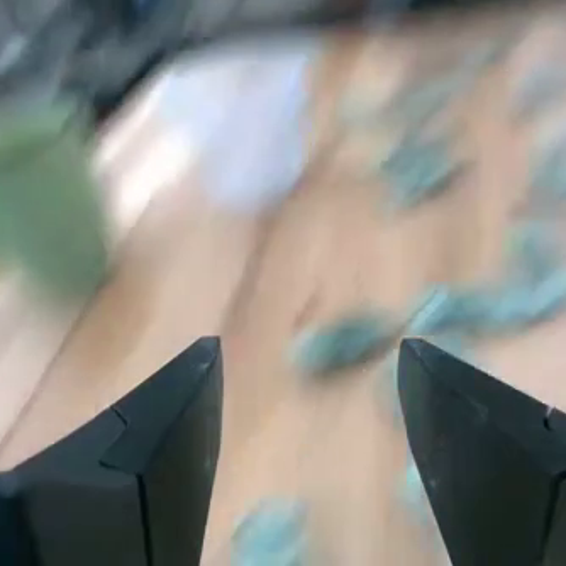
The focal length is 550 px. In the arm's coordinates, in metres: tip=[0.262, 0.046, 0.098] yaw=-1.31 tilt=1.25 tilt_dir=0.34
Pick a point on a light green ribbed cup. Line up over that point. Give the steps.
Light green ribbed cup: at (14, 170)
Where the gripper would land: below the picture
Gap right in the picture ≈ -0.153 m
Gap up in the picture ≈ 0.185 m
Picture right, in the arm's axes = (cos(yaw), sin(yaw)) = (cos(-1.31), sin(-1.31)) = (0.258, -0.966)
Picture up, in the arm's axes = (-sin(yaw), cos(yaw)) = (0.966, 0.258)
Move = gap right × picture right + gap up × picture up = -0.153 × (0.258, -0.966) + 0.185 × (0.966, 0.258) = (0.139, 0.196) m
Target = tip + move = (0.262, 0.046) + (0.139, 0.196) = (0.401, 0.242) m
Distance to move = √(0.139² + 0.196²) = 0.240 m
Lined up to begin with (within 0.02 m)? 0.240 ≥ 0.02, so no
